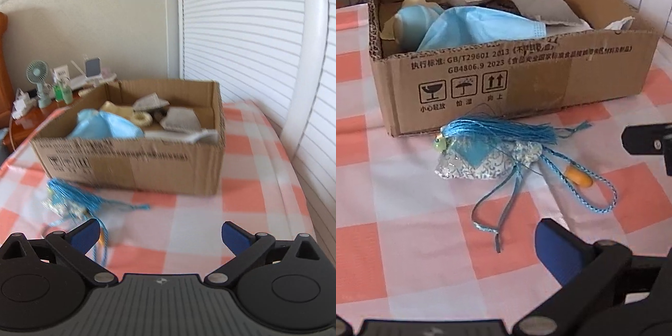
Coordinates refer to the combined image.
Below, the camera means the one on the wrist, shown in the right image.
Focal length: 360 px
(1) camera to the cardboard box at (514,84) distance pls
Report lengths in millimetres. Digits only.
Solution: 276
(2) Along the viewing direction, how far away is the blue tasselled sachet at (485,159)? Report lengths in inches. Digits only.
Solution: 9.9
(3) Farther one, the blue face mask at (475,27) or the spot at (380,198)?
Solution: blue face mask at (475,27)
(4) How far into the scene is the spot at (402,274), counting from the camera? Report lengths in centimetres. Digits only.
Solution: 21.0
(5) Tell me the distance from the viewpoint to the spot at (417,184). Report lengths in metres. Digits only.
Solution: 0.256
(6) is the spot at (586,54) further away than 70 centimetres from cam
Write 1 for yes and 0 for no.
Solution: 0
